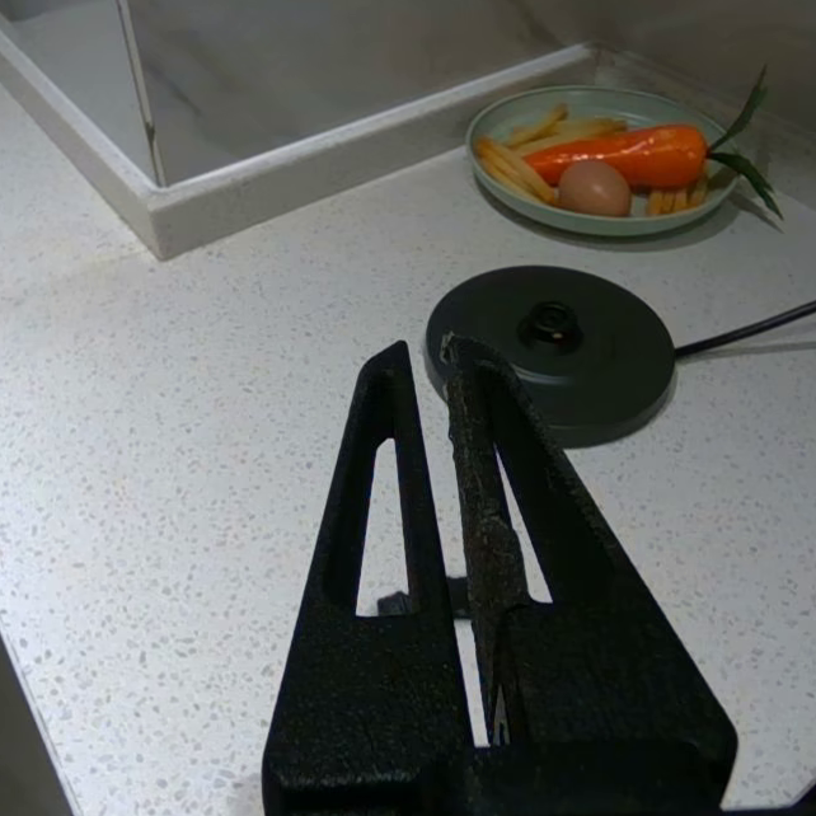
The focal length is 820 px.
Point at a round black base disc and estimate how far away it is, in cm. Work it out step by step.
Location: (582, 340)
Edge pixels: (441, 300), (665, 398)
Size in pixels = sqrt((665 - 441)^2 + (398 - 300)^2) = 244 px
True size ≈ 14.0 cm
Depth = focal length * true size / size in pixels = 820 * 14.0 / 244 = 47.0 cm
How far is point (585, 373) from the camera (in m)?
0.446
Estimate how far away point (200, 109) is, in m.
0.521
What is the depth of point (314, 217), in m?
0.587
